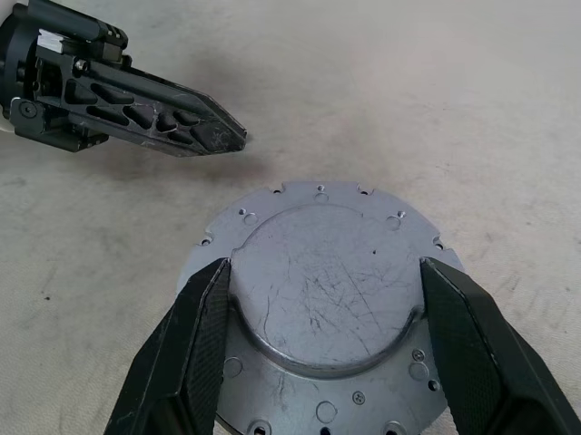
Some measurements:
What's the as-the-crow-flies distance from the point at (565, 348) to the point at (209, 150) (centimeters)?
15.9 cm
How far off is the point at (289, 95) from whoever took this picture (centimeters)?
22.8 cm
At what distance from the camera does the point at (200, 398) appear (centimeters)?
6.9 cm
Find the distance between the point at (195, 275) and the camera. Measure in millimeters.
90 mm
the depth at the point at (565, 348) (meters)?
0.121 m
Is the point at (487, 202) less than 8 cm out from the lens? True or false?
False
